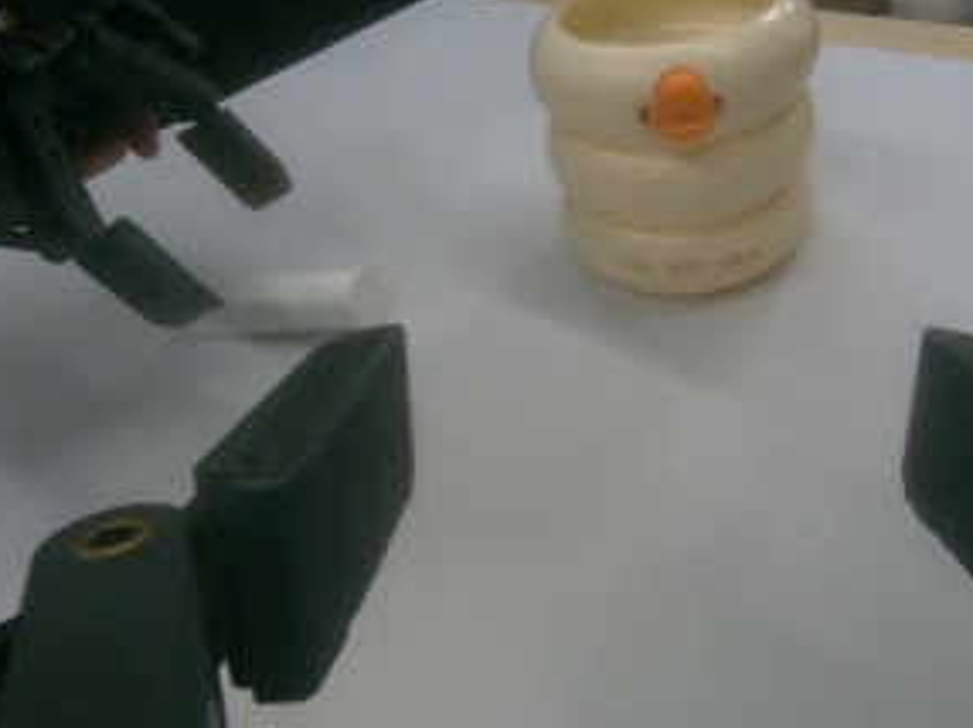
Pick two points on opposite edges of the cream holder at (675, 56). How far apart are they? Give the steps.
Physical size: about 9.8 cm
Edge pixels: (532, 77), (818, 36)
Size in pixels = sqrt((818 - 532)^2 + (77 - 36)^2) = 289 px
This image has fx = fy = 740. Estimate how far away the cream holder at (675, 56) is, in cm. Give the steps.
Depth = focal length * physical size / size in pixels = 740 * 9.8 / 289 = 25.1 cm
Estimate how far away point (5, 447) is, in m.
0.288
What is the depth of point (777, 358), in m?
0.264
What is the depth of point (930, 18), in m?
1.954
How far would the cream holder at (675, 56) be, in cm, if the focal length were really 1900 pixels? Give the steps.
Depth = focal length * physical size / size in pixels = 1900 * 9.8 / 289 = 64.4 cm
